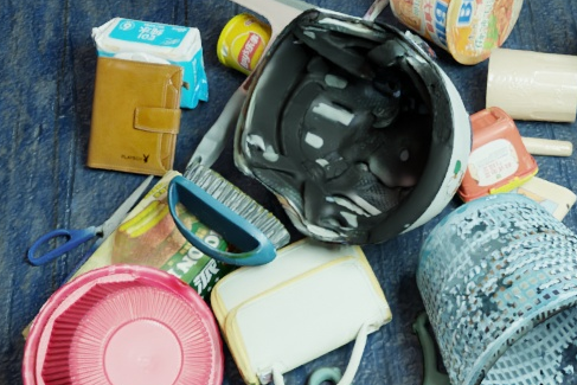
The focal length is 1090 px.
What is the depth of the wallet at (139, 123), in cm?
126.2
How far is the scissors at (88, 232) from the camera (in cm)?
120.8
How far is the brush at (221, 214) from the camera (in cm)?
111.0
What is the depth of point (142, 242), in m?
1.104
